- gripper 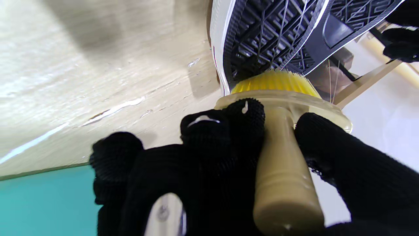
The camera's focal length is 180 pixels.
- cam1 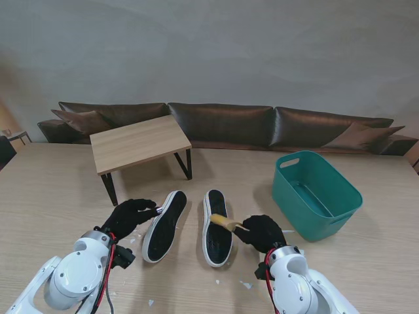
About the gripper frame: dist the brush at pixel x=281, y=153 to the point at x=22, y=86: 141 millimeters
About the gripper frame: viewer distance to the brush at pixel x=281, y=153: 66 millimeters
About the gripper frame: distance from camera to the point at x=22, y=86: 99 millimeters
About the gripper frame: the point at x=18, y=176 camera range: 157 millimeters
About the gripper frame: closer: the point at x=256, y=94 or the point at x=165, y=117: the point at x=256, y=94
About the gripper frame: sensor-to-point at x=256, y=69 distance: 163 millimeters
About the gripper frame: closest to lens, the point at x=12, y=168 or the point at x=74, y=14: the point at x=74, y=14
